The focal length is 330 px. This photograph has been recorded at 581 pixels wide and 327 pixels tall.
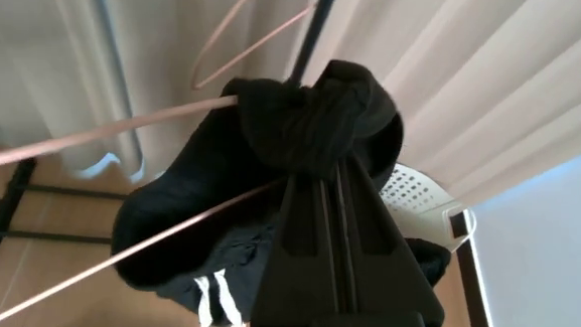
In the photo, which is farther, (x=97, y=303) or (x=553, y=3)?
(x=97, y=303)

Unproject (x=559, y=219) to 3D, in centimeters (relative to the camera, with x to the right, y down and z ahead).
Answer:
(90.7, 19.0, 104.4)

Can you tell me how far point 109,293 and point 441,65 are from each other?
115.0cm

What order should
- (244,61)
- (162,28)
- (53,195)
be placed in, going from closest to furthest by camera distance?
(162,28) → (244,61) → (53,195)

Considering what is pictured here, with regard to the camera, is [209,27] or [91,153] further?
[91,153]

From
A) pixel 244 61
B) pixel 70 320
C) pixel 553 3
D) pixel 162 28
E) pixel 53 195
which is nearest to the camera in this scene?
pixel 553 3

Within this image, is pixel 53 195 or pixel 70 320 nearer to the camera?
pixel 70 320

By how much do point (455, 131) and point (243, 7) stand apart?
68.8cm

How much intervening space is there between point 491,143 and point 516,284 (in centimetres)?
58.8

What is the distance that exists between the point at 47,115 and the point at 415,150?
110.9cm

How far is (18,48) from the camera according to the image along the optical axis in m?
0.743

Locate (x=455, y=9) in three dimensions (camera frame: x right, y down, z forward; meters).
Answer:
(0.305, -0.284, 0.585)

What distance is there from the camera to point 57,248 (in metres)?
1.049

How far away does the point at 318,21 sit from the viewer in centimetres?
42.3

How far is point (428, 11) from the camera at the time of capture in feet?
1.928

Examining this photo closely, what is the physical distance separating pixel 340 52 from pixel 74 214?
102.2cm

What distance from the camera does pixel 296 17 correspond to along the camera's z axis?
0.618 m

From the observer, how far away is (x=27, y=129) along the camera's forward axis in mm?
1059

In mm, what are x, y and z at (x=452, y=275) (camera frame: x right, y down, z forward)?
(730, 503, 1415)

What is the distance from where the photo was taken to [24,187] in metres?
1.096

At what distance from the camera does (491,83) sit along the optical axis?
29.26 inches

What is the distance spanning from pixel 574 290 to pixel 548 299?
0.317 feet

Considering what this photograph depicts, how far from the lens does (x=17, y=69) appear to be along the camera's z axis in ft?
2.588
